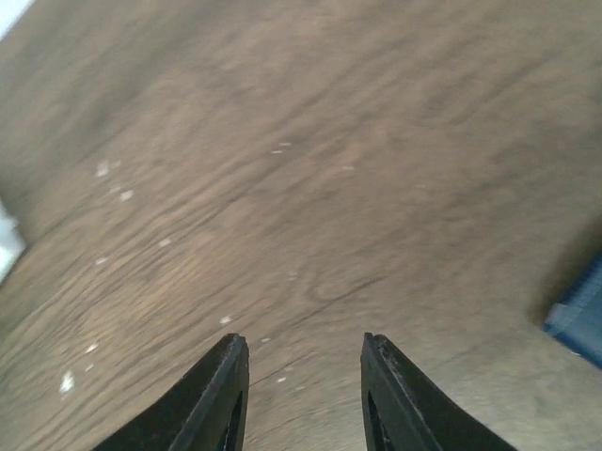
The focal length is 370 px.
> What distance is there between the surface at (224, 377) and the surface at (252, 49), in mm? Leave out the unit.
281
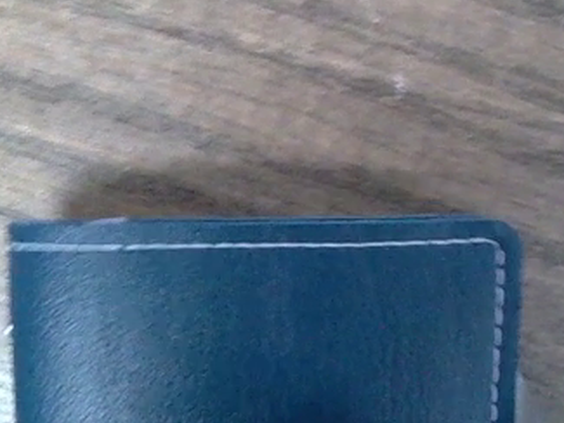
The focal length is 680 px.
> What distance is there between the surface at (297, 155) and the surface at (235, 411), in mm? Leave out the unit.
43
